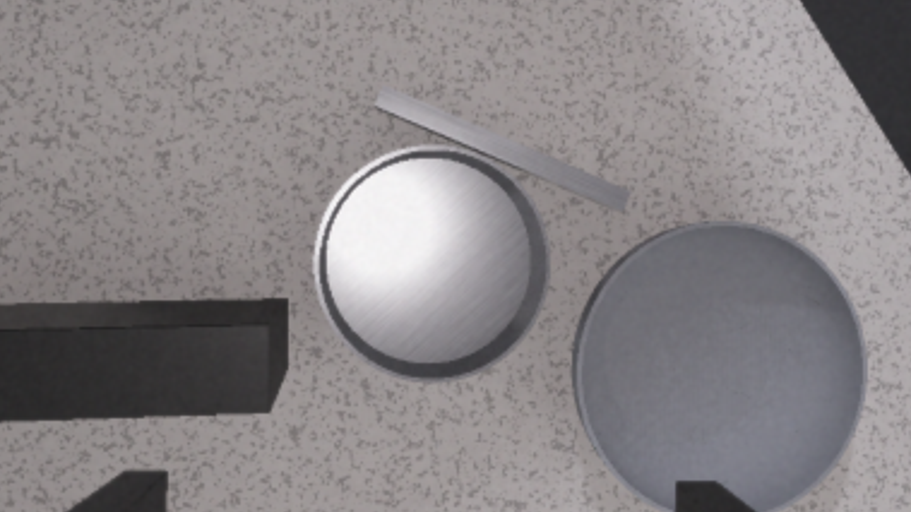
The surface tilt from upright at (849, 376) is 8 degrees.
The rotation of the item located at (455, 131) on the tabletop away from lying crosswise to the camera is 23 degrees.
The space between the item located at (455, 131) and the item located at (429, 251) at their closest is 5 millimeters.
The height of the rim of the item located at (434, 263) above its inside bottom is 23 millimeters.
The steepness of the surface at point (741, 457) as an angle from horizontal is 43 degrees.
